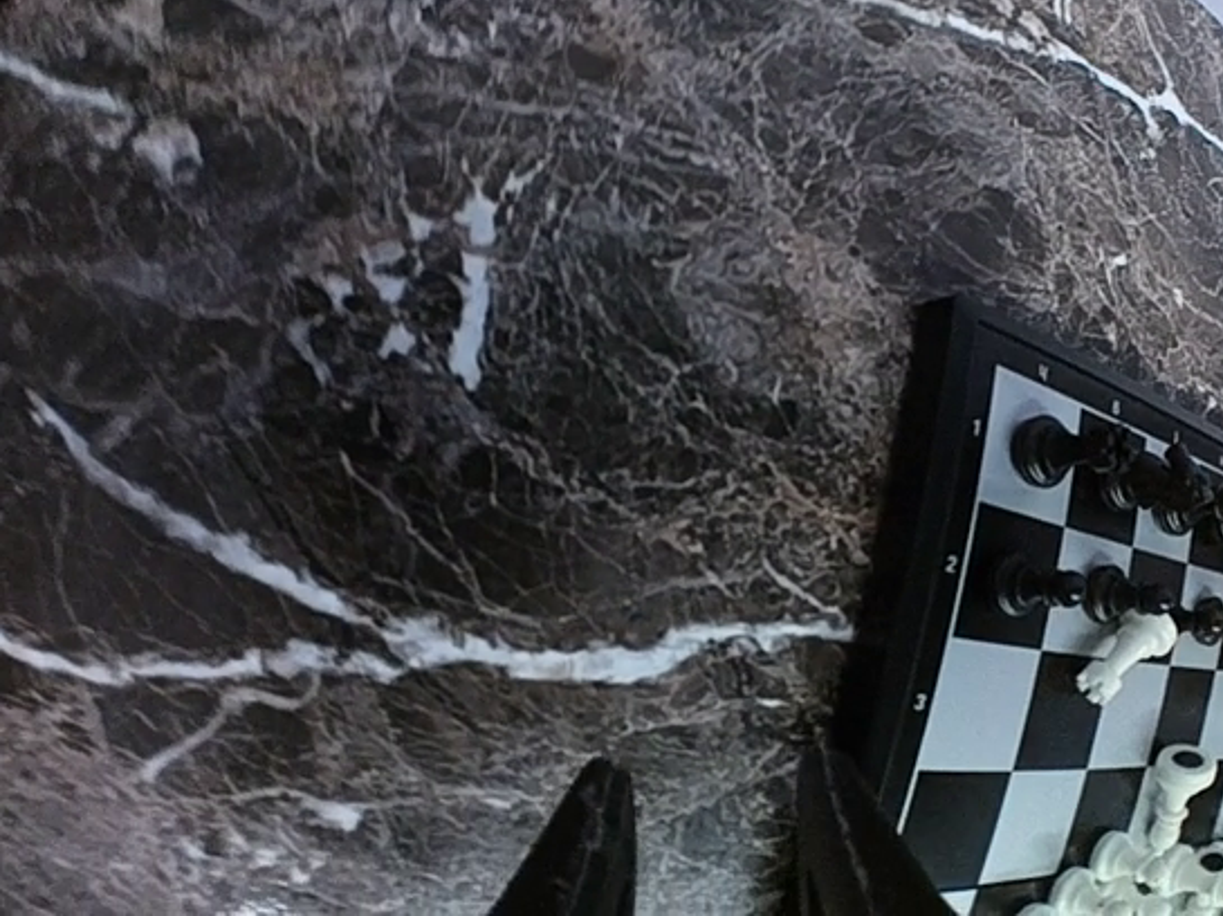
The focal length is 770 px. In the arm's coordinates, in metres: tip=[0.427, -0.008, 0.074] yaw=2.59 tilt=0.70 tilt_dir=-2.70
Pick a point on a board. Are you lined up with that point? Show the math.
Board: at (999, 771)
Spot straight below the gripper: (592, 692)
Gap right in the image ≈ 0.094 m
Gap up in the image ≈ -0.031 m
Image right, in the arm's axes = (cos(yaw), sin(yaw)) = (cos(2.59), sin(2.59)) = (-0.852, 0.524)
Image up, in the arm's axes = (-sin(yaw), cos(yaw)) = (-0.524, -0.852)
Move = gap right × image right + gap up × image up = 0.094 × (-0.852, 0.524) + (-0.031) × (-0.524, -0.852) = (-0.064, 0.076) m
Target = tip + move = (0.427, -0.008) + (-0.064, 0.076) = (0.363, 0.068) m
Distance to move = √((-0.064)² + 0.076²) = 0.099 m
Lined up (within 0.02 m)? 0.099 ≥ 0.02, so no
